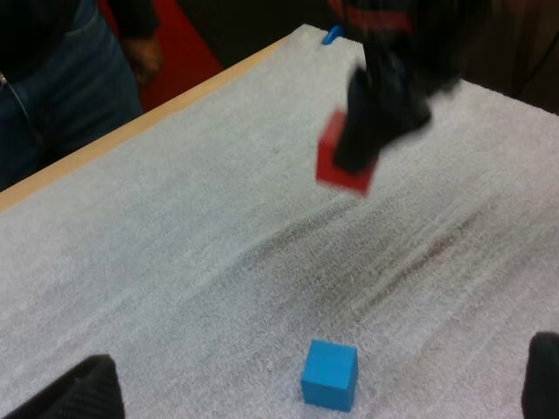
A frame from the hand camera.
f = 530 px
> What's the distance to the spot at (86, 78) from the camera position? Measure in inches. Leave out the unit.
30.7
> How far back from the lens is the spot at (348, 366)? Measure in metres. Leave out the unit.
0.418
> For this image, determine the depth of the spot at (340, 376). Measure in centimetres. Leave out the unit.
41.3
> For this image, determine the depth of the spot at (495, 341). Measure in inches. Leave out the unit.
17.9
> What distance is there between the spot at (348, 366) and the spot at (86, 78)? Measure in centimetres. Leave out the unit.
59.2
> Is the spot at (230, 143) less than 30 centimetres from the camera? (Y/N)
N
